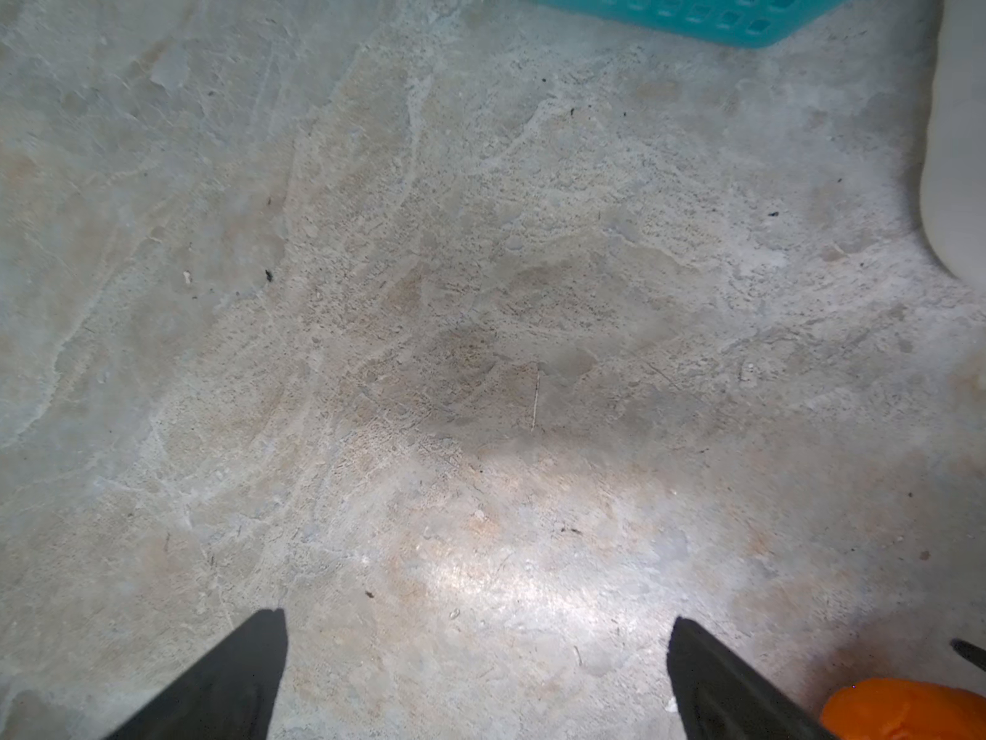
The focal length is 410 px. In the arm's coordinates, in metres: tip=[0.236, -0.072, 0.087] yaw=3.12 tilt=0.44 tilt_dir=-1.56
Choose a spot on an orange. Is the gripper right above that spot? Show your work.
Orange: pixel (882, 707)
Going straight down, the gripper lands at: (484, 511)
Gap right in the image ≈ 0.149 m
Gap up in the image ≈ -0.064 m
Image right, in the arm's axes = (cos(yaw), sin(yaw)) = (cos(3.12), sin(3.12)) = (-1.000, 0.022)
Image up, in the arm's axes = (-sin(yaw), cos(yaw)) = (-0.022, -1.000)
Move = gap right × image right + gap up × image up = 0.149 × (-1.000, 0.022) + (-0.064) × (-0.022, -1.000) = (-0.148, 0.067) m
New position = tip + move = (0.236, -0.072) + (-0.148, 0.067) = (0.088, -0.005) m
Length of the move = √((-0.148)² + 0.067²) = 0.162 m
Lined up (within 0.02 m)? 0.162 ≥ 0.02, so no
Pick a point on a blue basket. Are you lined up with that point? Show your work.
Blue basket: pixel (751, 24)
Going straight down, the gripper lands at: (484, 511)
Gap right in the image ≈ 0.093 m
Gap up in the image ≈ 0.166 m
Image right, in the arm's axes = (cos(yaw), sin(yaw)) = (cos(3.12), sin(3.12)) = (-1.000, 0.022)
Image up, in the arm's axes = (-sin(yaw), cos(yaw)) = (-0.022, -1.000)
Move = gap right × image right + gap up × image up = 0.093 × (-1.000, 0.022) + 0.166 × (-0.022, -1.000) = (-0.097, -0.164) m
New position = tip + move = (0.236, -0.072) + (-0.097, -0.164) = (0.139, -0.236) m
Length of the move = √((-0.097)² + (-0.164)²) = 0.191 m
Lined up (within 0.02 m)? 0.191 ≥ 0.02, so no
